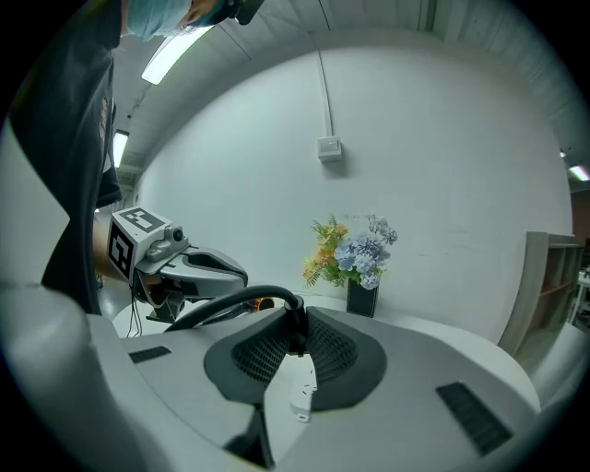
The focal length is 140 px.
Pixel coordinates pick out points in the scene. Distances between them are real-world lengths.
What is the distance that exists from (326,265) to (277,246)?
306 millimetres

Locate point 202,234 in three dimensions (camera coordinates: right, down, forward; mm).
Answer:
(-630, -17, 826)

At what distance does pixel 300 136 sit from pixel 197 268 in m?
0.65

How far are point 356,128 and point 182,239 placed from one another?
0.68 metres

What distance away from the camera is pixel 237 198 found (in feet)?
2.28

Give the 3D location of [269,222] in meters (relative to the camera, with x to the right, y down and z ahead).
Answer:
(-0.124, -0.066, 0.626)

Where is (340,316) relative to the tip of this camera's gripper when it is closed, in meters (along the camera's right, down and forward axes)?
(0.039, 0.004, -0.016)

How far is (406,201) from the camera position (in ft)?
1.38

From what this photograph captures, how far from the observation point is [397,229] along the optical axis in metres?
0.44

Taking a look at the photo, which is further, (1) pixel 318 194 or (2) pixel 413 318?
(1) pixel 318 194

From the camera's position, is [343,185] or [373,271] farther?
[343,185]

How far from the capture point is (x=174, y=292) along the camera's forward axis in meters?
0.14

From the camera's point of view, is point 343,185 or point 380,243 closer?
point 380,243

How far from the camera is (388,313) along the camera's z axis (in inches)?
14.92

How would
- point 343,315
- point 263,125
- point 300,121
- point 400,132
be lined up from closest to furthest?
point 343,315, point 400,132, point 300,121, point 263,125

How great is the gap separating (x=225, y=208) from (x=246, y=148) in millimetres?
355

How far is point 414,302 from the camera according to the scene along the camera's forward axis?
41.5cm

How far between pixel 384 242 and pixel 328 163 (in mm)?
391

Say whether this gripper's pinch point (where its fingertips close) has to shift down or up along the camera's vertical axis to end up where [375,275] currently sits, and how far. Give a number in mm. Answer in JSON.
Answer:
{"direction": "down", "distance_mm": 29}

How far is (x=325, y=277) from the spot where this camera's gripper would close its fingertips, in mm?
300

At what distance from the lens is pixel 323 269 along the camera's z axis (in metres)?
0.36

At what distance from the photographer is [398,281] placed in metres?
0.44

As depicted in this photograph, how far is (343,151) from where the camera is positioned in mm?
491

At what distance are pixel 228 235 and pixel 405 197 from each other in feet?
2.77

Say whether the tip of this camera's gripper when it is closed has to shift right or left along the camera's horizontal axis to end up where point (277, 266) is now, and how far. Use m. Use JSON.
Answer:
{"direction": "left", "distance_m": 0.079}

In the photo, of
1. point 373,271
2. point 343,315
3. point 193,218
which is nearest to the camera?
point 343,315

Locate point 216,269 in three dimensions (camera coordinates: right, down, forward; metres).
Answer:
(-0.104, 0.042, 0.162)
